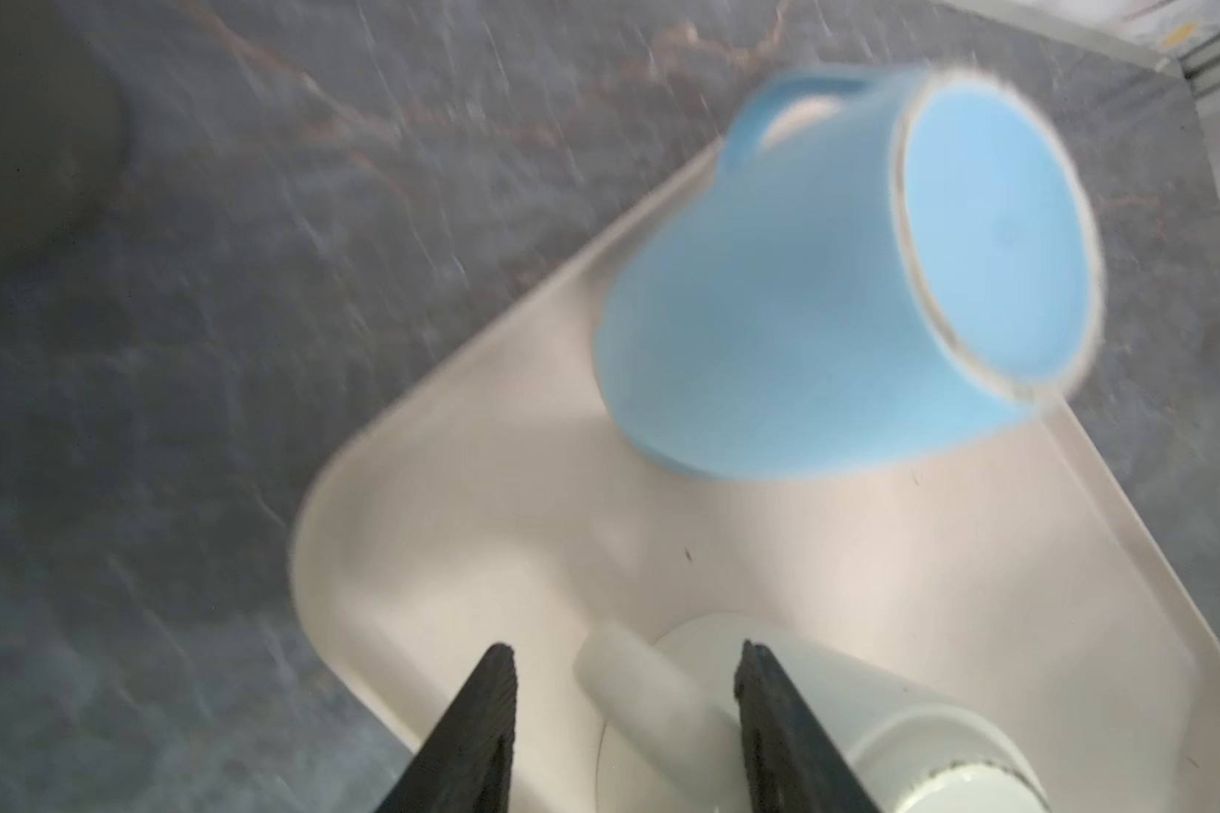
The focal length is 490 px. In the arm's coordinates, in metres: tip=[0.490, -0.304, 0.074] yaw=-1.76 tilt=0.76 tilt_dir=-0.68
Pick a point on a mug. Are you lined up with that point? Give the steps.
Mug: at (861, 306)
Where the gripper would land, going straight down: (547, 604)
Error right in the image ≈ 0.021 m
Error up in the image ≈ 0.057 m
Image right, in the arm's axes = (cos(yaw), sin(yaw)) = (cos(-1.76), sin(-1.76)) = (-0.188, -0.982)
Image up, in the arm's axes = (-sin(yaw), cos(yaw)) = (0.982, -0.188)
Move = error right × image right + error up × image up = 0.021 × (-0.188, -0.982) + 0.057 × (0.982, -0.188) = (0.052, -0.031) m
New position = tip + move = (0.490, -0.304) + (0.052, -0.031) = (0.542, -0.335) m
Distance to move = √(0.052² + (-0.031)²) = 0.061 m
Lined up (within 0.02 m)? 0.061 ≥ 0.02, so no
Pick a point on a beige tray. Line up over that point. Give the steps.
Beige tray: at (975, 567)
Where the gripper would land, going straight down: (547, 604)
Error right in the image ≈ 0.190 m
Error up in the image ≈ -0.001 m
Image right, in the arm's axes = (cos(yaw), sin(yaw)) = (cos(-1.76), sin(-1.76)) = (-0.188, -0.982)
Image up, in the arm's axes = (-sin(yaw), cos(yaw)) = (0.982, -0.188)
Move = error right × image right + error up × image up = 0.190 × (-0.188, -0.982) + (-0.001) × (0.982, -0.188) = (-0.037, -0.186) m
New position = tip + move = (0.490, -0.304) + (-0.037, -0.186) = (0.453, -0.490) m
Distance to move = √((-0.037)² + (-0.186)²) = 0.190 m
Already lined up (within 0.02 m)? 0.190 ≥ 0.02, so no
